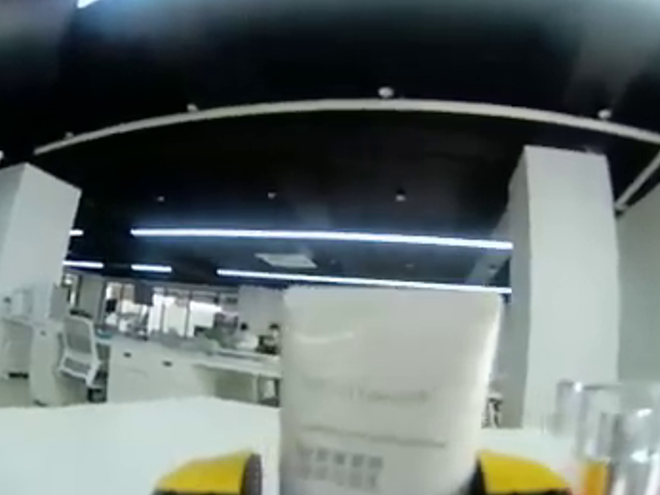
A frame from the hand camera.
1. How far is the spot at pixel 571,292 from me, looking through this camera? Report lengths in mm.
2481 mm.
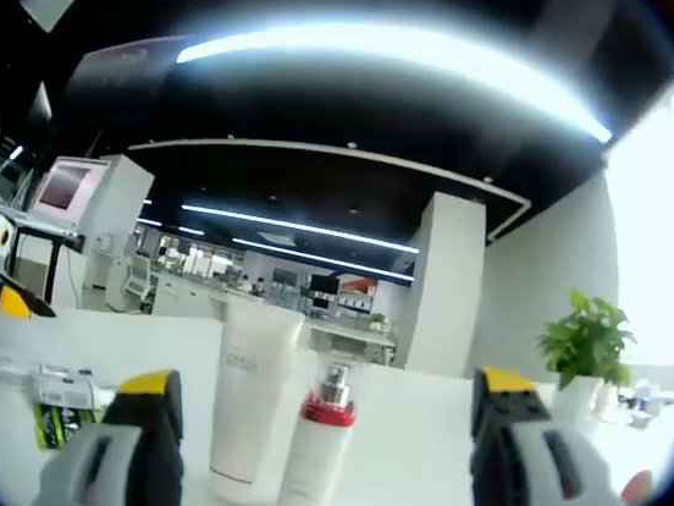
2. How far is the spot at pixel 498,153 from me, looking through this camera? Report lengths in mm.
2064 mm.
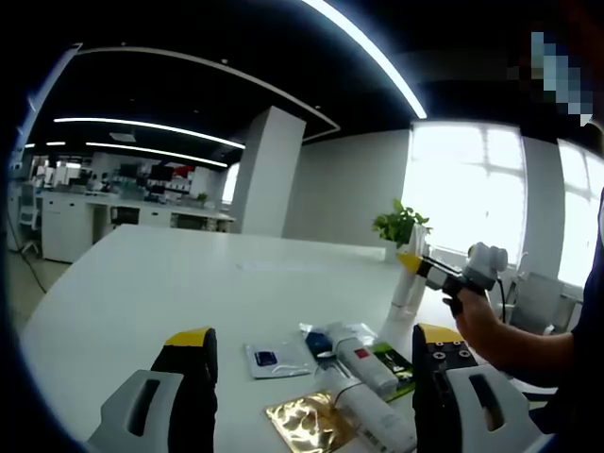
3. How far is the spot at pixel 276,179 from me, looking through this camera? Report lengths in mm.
3035 mm.
